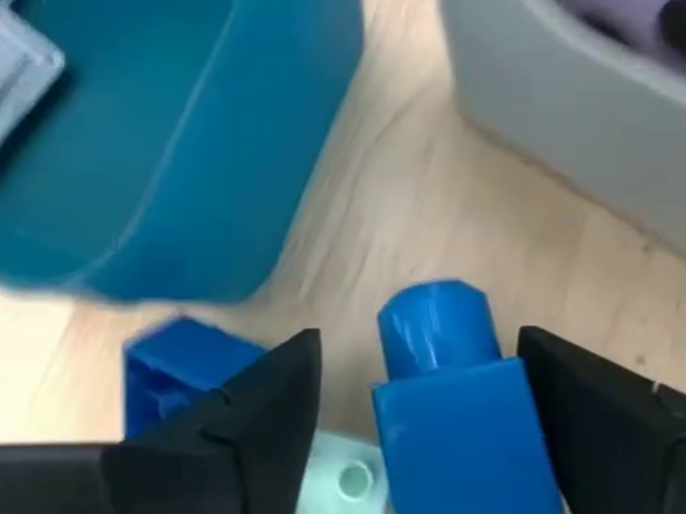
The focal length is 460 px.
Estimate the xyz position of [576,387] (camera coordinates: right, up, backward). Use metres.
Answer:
(0.041, -0.023, -0.077)

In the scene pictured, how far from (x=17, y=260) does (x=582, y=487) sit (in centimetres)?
12.5

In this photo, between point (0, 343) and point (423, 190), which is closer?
point (423, 190)

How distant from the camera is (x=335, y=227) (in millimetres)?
140

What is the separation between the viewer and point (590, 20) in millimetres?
77

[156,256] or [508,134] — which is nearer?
[156,256]

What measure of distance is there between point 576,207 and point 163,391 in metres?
0.116

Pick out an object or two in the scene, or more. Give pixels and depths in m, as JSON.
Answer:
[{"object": "blue brick", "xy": [463, 416], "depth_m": 0.077}, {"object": "grey tray", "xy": [599, 130], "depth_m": 0.093}]

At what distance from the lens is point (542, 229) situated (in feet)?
0.409

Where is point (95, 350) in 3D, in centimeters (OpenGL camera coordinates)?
(-7.6, -2.9, -14.7)

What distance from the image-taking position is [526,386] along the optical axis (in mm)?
77

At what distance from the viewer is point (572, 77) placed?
0.084 meters

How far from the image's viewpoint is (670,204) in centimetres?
9.7

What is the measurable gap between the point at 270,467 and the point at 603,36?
9.0 cm

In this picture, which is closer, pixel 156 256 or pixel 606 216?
pixel 156 256

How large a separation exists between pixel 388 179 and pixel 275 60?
0.053 metres

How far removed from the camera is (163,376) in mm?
107

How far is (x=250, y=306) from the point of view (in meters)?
0.139
